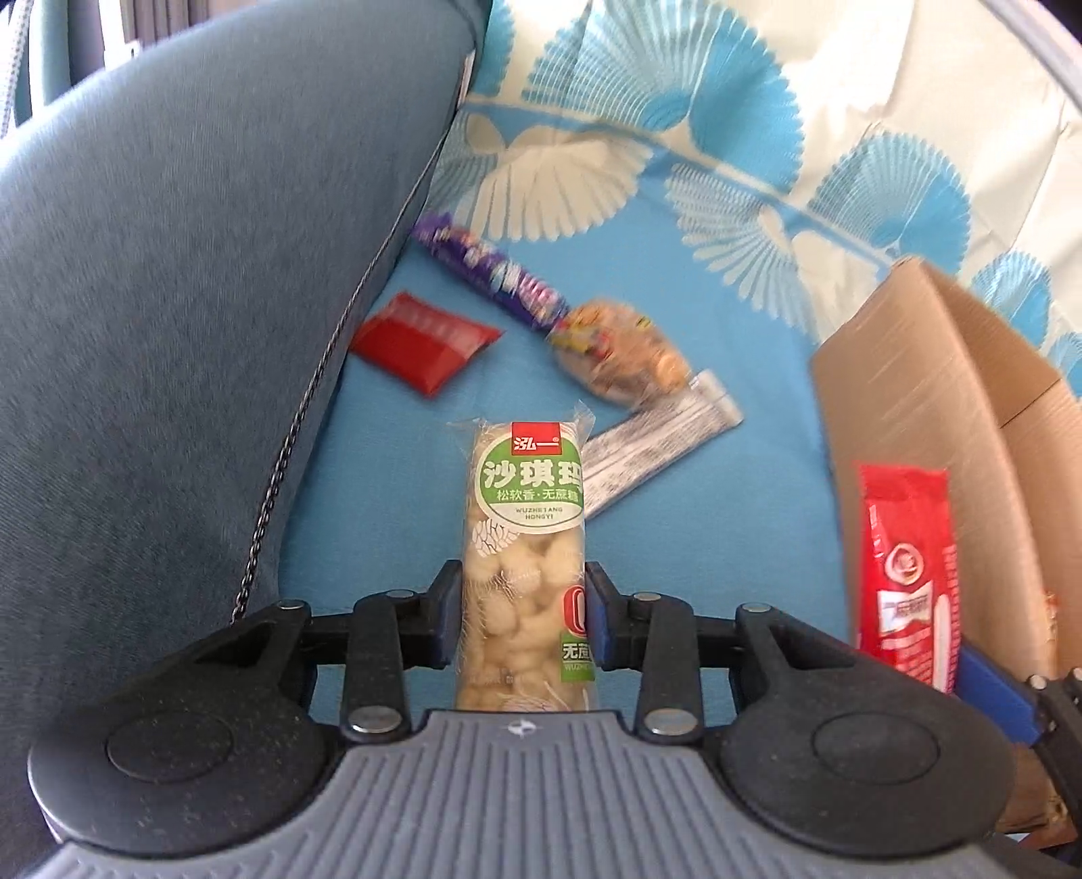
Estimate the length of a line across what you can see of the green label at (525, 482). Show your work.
Real span: about 3.3 cm
Edges: (475, 482), (581, 482)
Span in the image = 581 - 475 = 106 px
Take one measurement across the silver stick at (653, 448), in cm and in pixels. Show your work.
Real span: about 3.4 cm
Edges: (633, 416), (666, 468)
Span in the image = sqrt((666 - 633)^2 + (468 - 416)^2) = 62 px
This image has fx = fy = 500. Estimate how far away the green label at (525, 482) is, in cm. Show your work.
Distance = focal length * real span / span in the image = 500 * 3.3 / 106 = 15.6 cm
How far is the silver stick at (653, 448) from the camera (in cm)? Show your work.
Distance = focal length * real span / span in the image = 500 * 3.4 / 62 = 27.4 cm
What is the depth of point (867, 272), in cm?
43.4
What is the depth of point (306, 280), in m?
0.175
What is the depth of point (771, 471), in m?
0.292
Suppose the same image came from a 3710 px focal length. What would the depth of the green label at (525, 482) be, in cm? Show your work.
Distance = focal length * real span / span in the image = 3710 * 3.3 / 106 = 115.5 cm
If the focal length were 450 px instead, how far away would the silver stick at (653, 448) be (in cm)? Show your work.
Distance = focal length * real span / span in the image = 450 * 3.4 / 62 = 24.7 cm
